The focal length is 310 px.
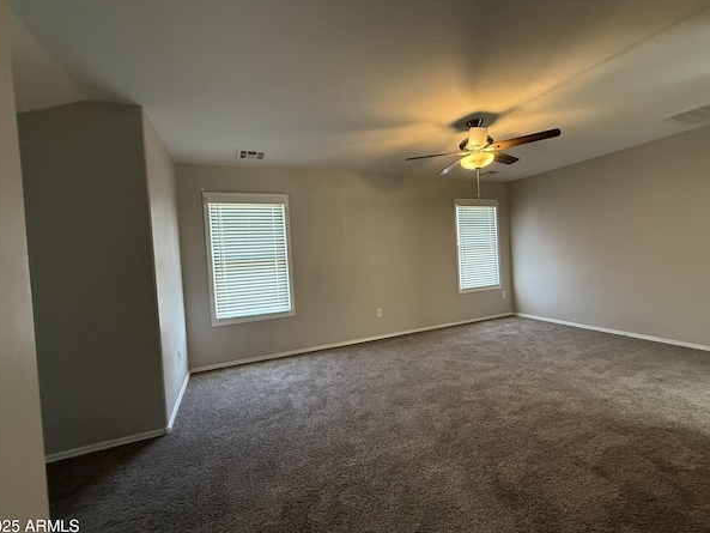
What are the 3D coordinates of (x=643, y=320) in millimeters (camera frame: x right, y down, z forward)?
(3869, 719, 4078)

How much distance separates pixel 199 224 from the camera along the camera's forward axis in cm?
389

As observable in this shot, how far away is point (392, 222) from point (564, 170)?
114 inches

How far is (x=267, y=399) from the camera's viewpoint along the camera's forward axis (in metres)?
3.03

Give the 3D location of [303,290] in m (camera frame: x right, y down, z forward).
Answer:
(-0.70, 0.33, 4.36)

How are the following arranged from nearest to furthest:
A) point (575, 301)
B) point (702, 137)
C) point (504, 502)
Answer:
point (504, 502), point (702, 137), point (575, 301)

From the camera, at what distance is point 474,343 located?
4.34m

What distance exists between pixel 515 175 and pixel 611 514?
496 cm

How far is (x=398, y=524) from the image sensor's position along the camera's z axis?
1.54 meters

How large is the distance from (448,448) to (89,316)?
2.72 metres

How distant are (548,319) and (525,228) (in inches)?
65.4

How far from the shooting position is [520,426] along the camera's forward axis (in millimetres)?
2287

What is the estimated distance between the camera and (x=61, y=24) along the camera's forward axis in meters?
1.61

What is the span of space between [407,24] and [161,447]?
3.22 meters

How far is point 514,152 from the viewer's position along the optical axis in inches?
159

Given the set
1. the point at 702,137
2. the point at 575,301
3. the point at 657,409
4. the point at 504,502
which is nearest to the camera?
the point at 504,502

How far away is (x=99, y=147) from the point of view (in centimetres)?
237

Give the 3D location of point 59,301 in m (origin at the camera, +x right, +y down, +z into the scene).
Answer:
(-2.09, 0.24, 2.30)

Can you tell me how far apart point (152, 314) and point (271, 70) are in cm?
200

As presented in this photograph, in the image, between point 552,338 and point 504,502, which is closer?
point 504,502

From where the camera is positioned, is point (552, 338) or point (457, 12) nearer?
point (457, 12)

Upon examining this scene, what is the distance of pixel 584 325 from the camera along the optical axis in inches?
188
